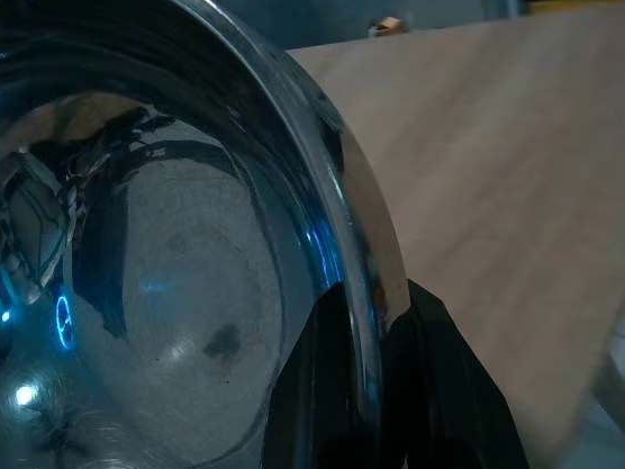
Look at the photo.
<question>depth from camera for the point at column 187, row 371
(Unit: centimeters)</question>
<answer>13.1 centimeters</answer>
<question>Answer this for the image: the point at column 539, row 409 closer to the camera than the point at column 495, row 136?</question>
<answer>Yes</answer>
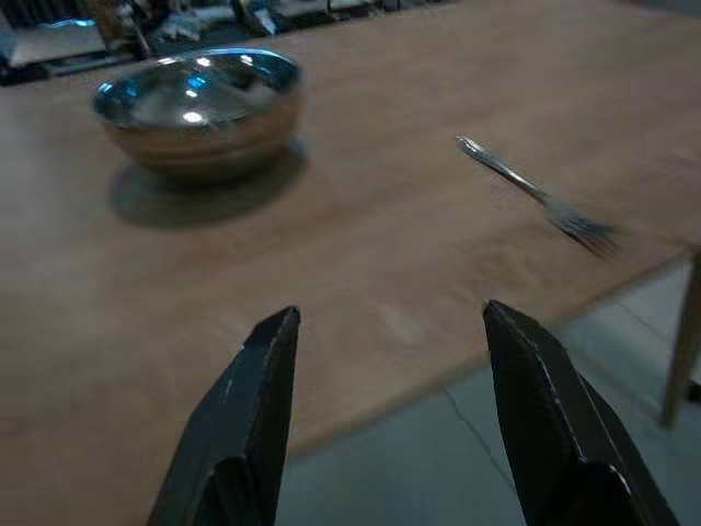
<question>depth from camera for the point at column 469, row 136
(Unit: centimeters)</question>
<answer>38.2 centimeters</answer>
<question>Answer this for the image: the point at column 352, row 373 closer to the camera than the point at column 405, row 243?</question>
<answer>Yes</answer>
